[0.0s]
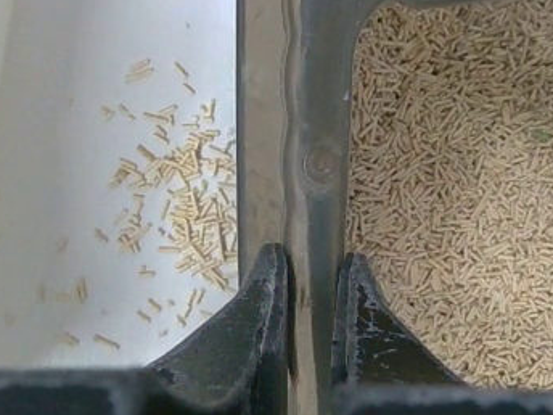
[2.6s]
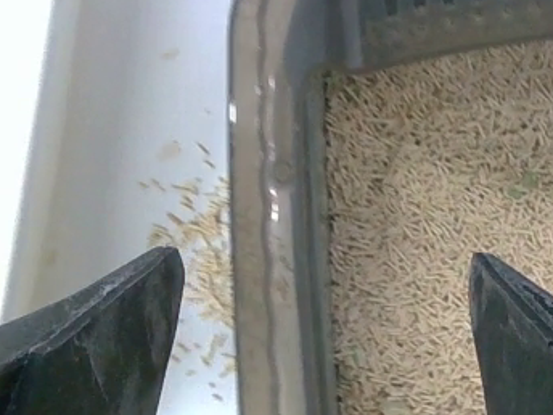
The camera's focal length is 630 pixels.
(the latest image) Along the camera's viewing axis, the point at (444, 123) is 260 mm out.
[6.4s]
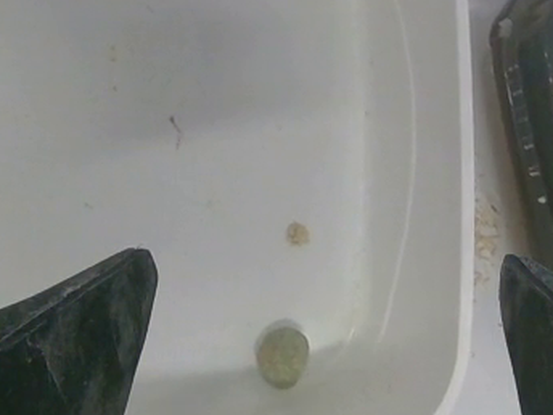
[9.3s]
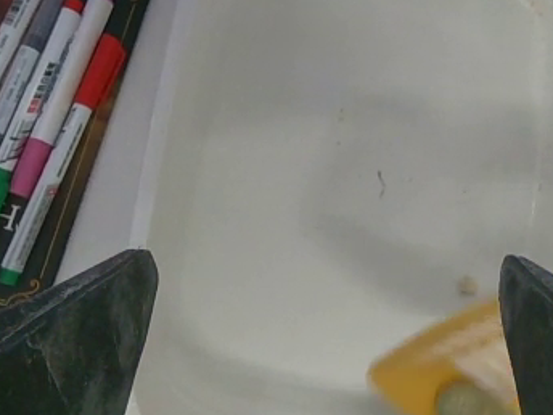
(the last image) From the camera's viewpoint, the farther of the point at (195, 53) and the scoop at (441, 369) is the point at (195, 53).
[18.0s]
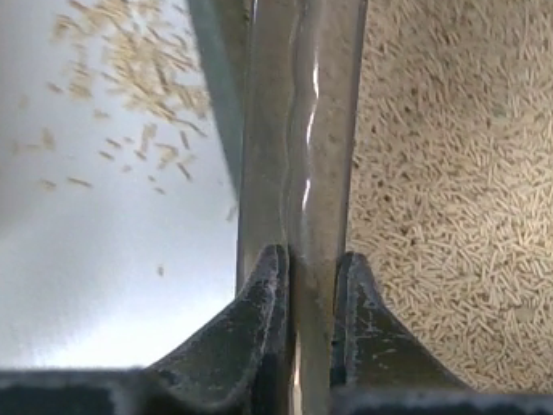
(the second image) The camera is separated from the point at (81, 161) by 279 mm.
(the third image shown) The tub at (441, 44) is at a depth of 335 mm.
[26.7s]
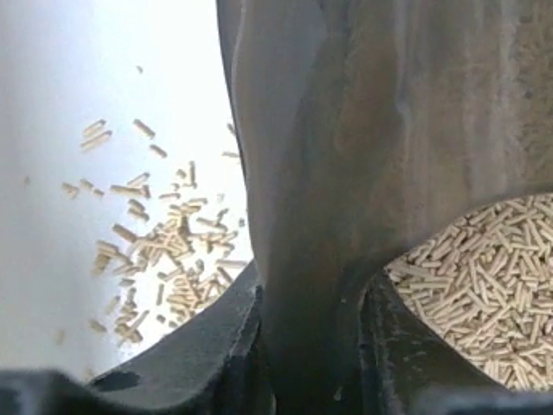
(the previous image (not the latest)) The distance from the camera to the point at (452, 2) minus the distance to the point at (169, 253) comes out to -40 mm.
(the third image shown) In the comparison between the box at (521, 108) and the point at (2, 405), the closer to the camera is the point at (2, 405).
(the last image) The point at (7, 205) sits 195 mm from the camera.
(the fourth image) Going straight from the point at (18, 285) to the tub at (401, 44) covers 272 mm.
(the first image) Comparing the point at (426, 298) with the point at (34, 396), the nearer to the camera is the point at (34, 396).
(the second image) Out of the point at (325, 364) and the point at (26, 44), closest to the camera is the point at (325, 364).
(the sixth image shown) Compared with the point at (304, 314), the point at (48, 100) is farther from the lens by 69 mm.
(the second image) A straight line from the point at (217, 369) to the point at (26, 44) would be 161 mm long.
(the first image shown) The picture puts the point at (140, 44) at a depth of 229 mm.
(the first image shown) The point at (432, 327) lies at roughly 226 mm from the camera.
